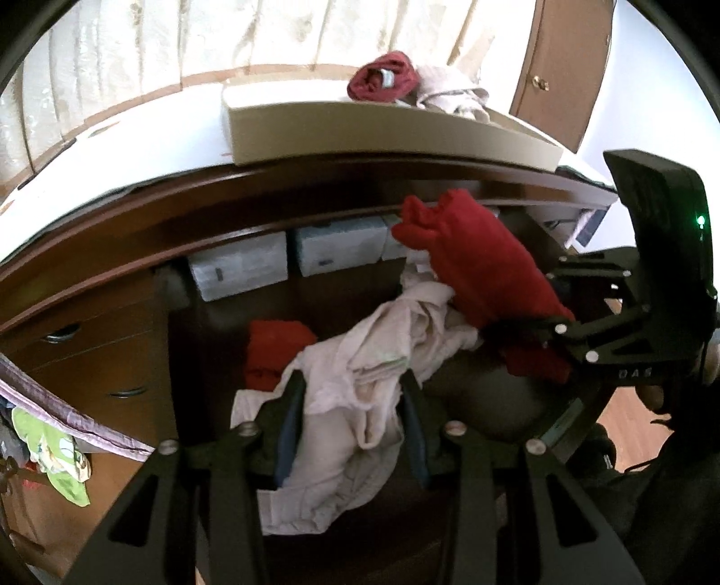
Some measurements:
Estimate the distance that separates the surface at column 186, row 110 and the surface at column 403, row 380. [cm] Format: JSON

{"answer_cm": 36.2}

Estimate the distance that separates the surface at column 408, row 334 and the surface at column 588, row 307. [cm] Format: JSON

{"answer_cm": 14.9}

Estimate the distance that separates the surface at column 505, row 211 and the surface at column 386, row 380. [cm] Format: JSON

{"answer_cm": 34.6}

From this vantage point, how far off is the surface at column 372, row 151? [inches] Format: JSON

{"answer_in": 5.5}

